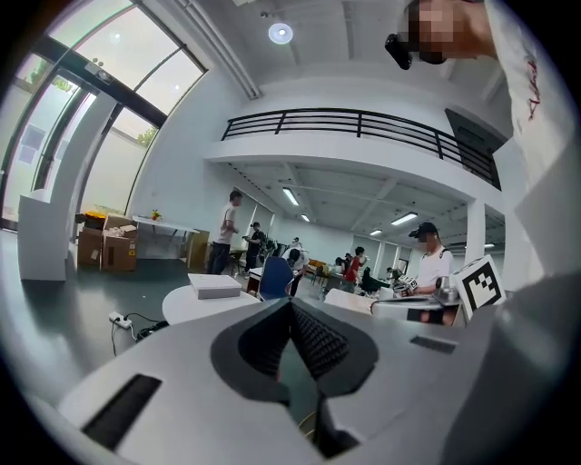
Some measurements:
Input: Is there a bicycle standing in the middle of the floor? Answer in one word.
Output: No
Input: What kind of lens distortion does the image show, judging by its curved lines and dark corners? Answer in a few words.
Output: Wide-angle fisheye distortion
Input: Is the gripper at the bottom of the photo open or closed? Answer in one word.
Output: Open
Input: Tell me which of the white box located at 216,285 and pixel 363,158 is more distant from the lens. Answer in a sentence.
Output: Between the white box located at 216,285 and pixel 363,158, the more distant from the lens is pixel 363,158.
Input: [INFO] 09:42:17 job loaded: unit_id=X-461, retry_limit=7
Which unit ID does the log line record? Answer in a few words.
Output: X-461
Input: What is the direct line distance between the white box located at 216,285 and pixel 211,187? Answer in a sentence.
Output: The Euclidean distance from the white box located at 216,285 to pixel 211,187 measures 321 cm.
